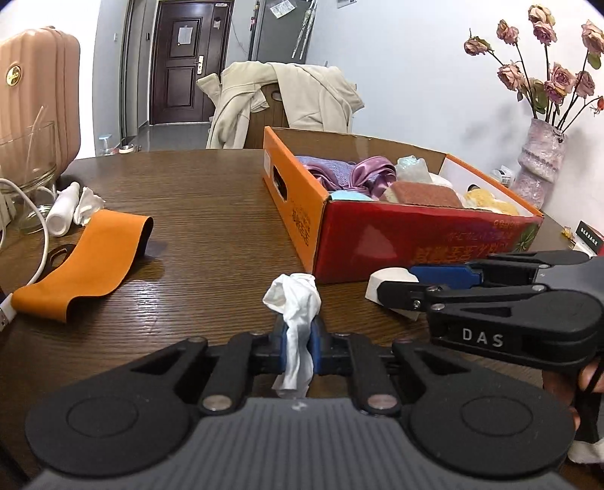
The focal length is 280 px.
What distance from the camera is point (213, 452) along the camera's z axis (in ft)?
0.140

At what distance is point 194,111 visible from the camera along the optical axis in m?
3.795

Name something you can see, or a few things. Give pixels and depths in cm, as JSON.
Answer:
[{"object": "white rag", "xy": [296, 302], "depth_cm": 13.3}]

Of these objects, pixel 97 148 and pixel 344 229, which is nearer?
pixel 344 229

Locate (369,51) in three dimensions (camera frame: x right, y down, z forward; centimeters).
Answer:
(41.3, -121.5, 136.4)

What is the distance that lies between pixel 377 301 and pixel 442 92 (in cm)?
113.5

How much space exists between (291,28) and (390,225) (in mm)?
2911

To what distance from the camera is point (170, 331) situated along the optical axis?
15.2cm

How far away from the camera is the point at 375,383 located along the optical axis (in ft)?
0.221

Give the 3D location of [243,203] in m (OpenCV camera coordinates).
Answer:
(-0.062, -0.052, 0.298)

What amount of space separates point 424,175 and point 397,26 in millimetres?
1346

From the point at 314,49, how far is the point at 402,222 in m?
2.714

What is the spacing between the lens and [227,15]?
297.9 centimetres

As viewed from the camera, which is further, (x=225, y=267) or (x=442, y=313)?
(x=225, y=267)

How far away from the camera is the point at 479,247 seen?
23.7cm

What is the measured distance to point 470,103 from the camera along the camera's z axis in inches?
31.64

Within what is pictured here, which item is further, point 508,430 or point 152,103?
point 152,103

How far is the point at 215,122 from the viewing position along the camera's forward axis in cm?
84.8
